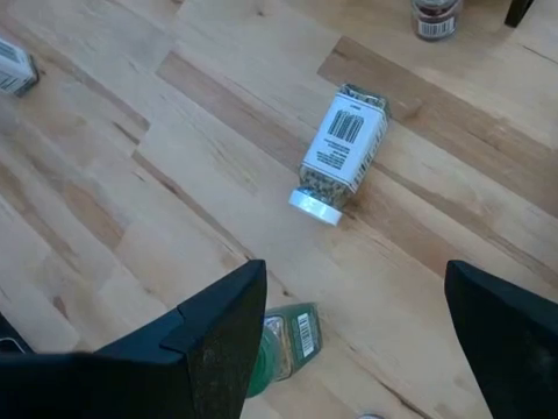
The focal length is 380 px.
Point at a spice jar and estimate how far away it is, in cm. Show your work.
Pixel: (348, 139)
Opposite edges: (310, 215), (371, 93)
Span in pixels = √((371 - 310)² + (215 - 93)²) = 136 px
Real span ≈ 10.6 cm
Depth = focal length · real span / span in pixels = 380 · 10.6 / 136 = 29.6 cm
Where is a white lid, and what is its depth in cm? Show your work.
Pixel: (301, 201)
Opposite edges: (290, 196), (338, 220)
Span in pixels = √((338 - 290)² + (220 - 196)²) = 54 px
Real span ≈ 4.2 cm
Depth = focal length · real span / span in pixels = 380 · 4.2 / 54 = 29.6 cm
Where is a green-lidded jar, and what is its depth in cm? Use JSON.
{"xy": [291, 331], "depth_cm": 25.9}
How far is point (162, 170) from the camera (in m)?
0.38
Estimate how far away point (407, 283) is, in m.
0.31
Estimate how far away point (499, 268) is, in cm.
29.2
